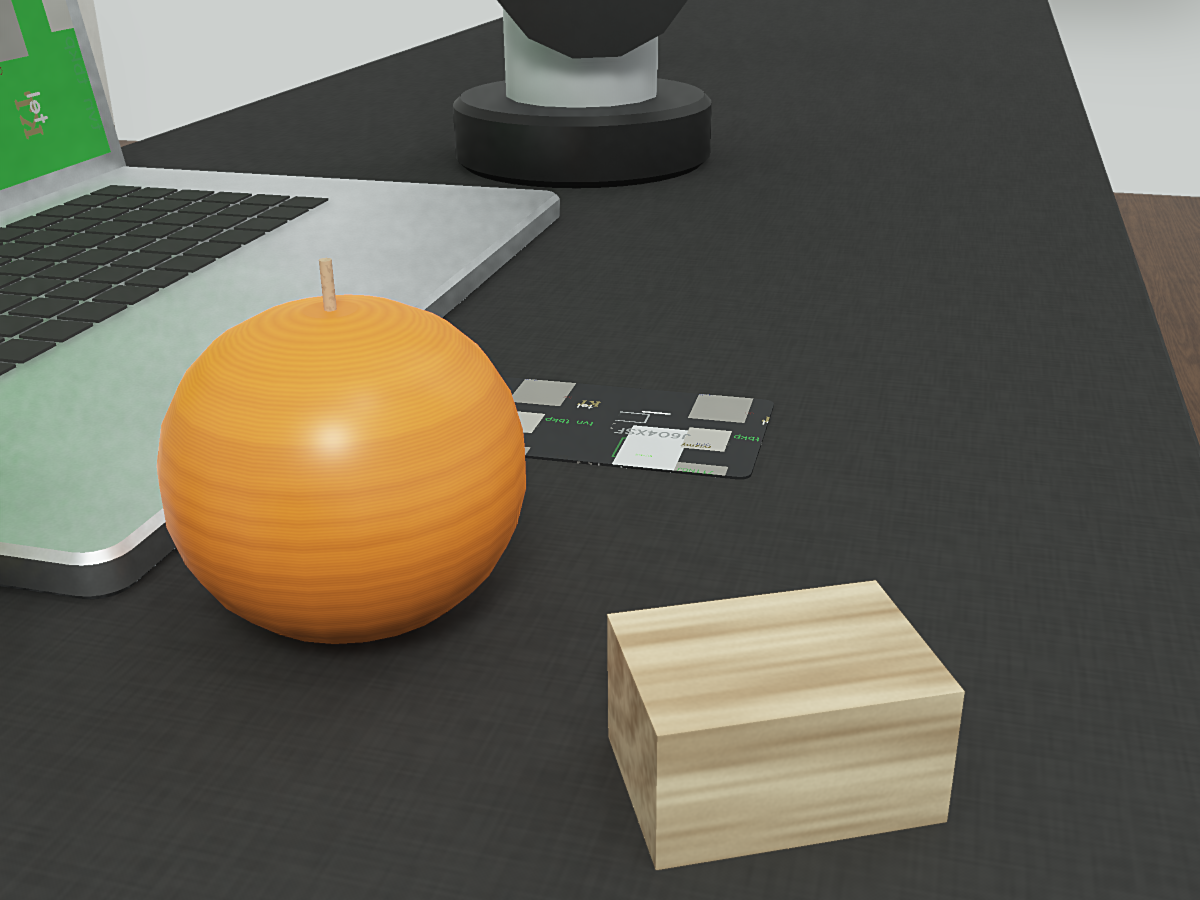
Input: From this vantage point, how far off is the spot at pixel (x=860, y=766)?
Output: 21 centimeters
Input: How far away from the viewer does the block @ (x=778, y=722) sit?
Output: 20 centimeters
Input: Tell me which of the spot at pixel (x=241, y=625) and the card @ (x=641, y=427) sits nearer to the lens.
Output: The spot at pixel (x=241, y=625)
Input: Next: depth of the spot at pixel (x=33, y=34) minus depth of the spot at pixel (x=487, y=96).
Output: -10 centimeters
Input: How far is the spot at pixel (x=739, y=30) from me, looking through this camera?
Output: 118 centimeters
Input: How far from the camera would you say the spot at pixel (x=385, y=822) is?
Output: 22 centimeters
